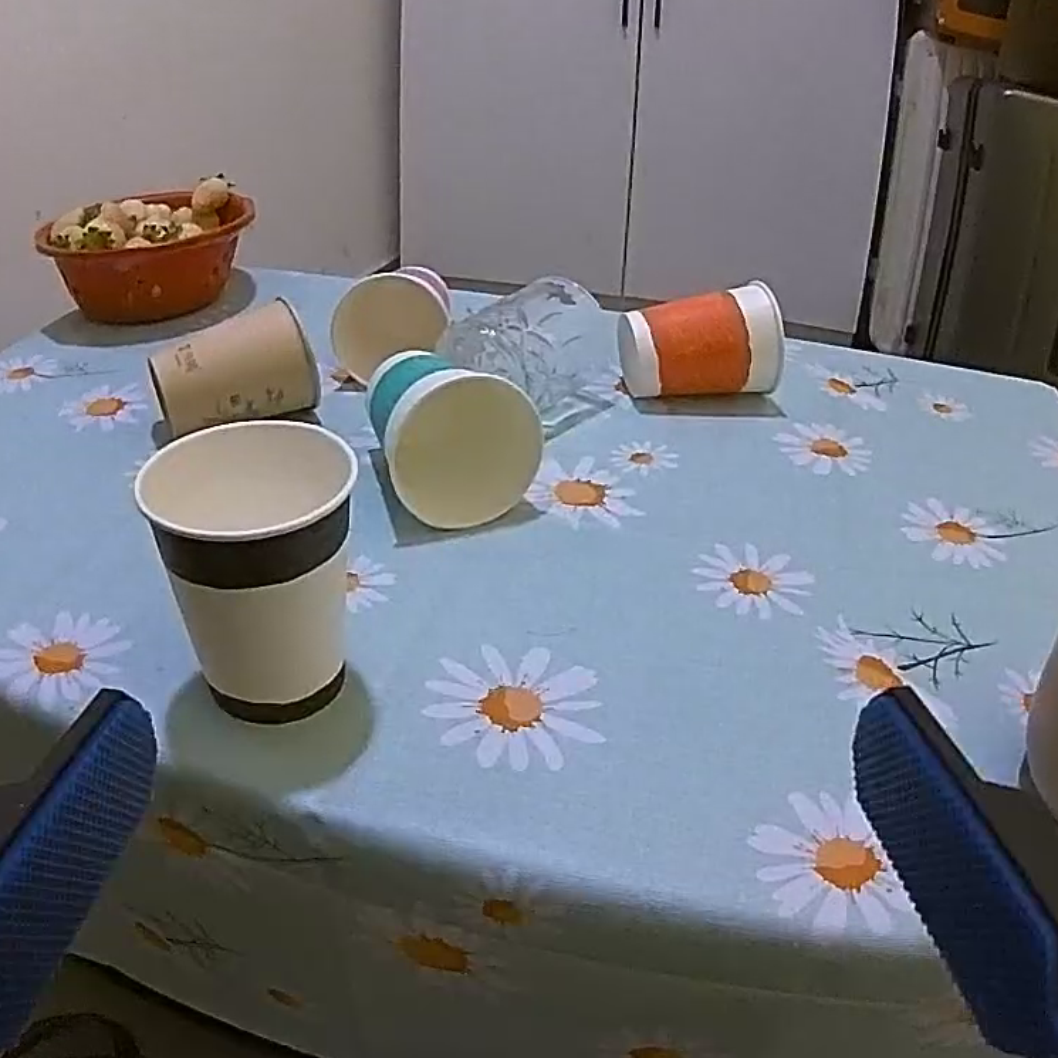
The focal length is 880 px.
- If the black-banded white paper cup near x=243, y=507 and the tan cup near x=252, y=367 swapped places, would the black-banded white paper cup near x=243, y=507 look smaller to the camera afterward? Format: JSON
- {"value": "yes"}
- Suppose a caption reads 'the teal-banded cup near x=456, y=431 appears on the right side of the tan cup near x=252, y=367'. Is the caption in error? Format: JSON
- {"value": "no"}
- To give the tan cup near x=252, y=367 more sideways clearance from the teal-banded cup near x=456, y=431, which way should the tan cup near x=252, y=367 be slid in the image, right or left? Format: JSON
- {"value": "left"}
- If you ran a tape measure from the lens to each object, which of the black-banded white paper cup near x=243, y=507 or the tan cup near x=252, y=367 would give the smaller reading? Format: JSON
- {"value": "the black-banded white paper cup"}
